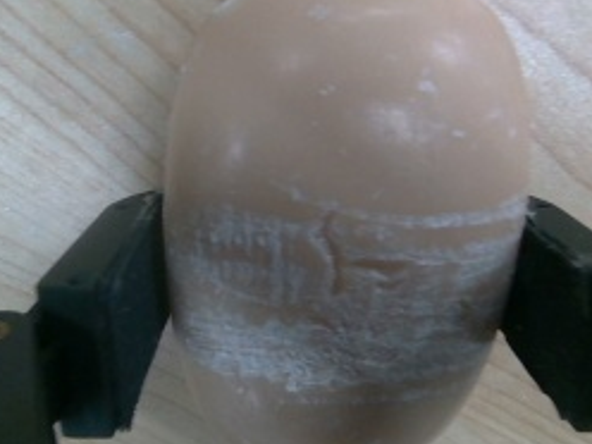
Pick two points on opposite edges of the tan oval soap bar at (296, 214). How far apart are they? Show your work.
Physical span ≈ 4.9 cm
Edges: (166, 206), (519, 230)
Apparent span = sqrt((519 - 166)^2 + (230 - 206)^2) = 354 px
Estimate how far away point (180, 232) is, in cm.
7.2
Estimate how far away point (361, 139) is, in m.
0.063
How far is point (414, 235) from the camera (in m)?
0.067
